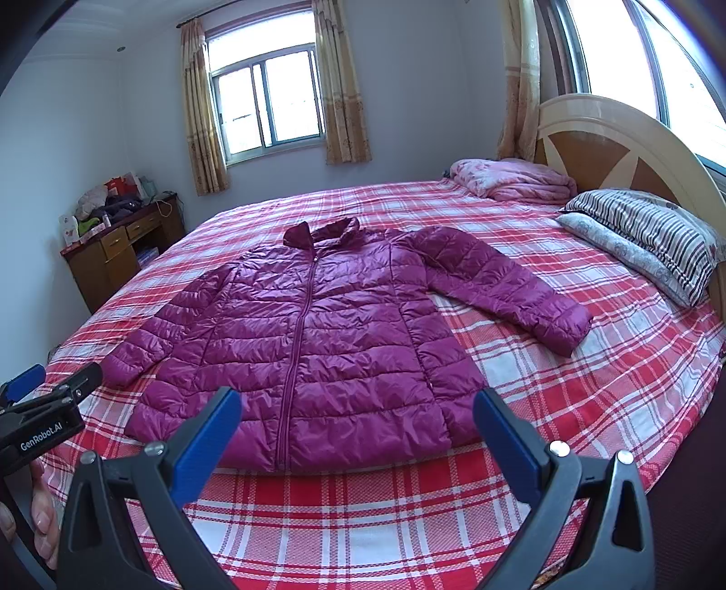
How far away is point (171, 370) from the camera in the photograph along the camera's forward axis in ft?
1.09

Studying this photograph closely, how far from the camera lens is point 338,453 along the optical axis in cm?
23.5

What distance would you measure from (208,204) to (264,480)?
2683 millimetres

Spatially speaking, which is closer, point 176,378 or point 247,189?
point 176,378

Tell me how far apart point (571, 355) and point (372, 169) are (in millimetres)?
2250

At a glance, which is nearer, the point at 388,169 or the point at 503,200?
the point at 503,200

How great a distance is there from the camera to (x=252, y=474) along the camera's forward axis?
241 millimetres

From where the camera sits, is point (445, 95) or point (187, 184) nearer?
point (445, 95)

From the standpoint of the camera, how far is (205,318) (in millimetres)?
426

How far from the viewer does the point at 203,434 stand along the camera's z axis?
0.08 meters

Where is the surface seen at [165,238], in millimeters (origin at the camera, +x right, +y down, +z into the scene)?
(-1725, -637, 2065)

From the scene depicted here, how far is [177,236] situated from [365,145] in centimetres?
192.1

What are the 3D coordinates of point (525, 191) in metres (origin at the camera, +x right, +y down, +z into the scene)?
(0.706, -0.484, 0.915)

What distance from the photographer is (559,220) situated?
2.144 ft

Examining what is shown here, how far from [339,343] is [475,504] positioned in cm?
25.0

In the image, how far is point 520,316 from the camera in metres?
0.34

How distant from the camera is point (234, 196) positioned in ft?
7.39
